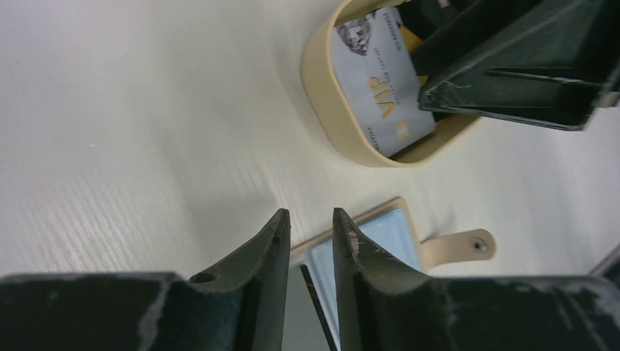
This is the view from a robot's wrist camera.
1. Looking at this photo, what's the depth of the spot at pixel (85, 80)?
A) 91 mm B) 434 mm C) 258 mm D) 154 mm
D) 154 mm
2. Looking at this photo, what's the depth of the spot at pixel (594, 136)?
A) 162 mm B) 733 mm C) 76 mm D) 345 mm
D) 345 mm
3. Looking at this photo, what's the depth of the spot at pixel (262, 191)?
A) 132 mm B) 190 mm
B) 190 mm
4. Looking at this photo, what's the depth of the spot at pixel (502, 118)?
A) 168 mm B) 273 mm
A) 168 mm
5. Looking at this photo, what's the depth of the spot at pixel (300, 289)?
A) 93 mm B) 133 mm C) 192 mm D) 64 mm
C) 192 mm
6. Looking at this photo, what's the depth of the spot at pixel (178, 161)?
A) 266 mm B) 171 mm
B) 171 mm
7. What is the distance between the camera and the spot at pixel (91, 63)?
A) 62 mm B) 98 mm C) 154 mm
C) 154 mm
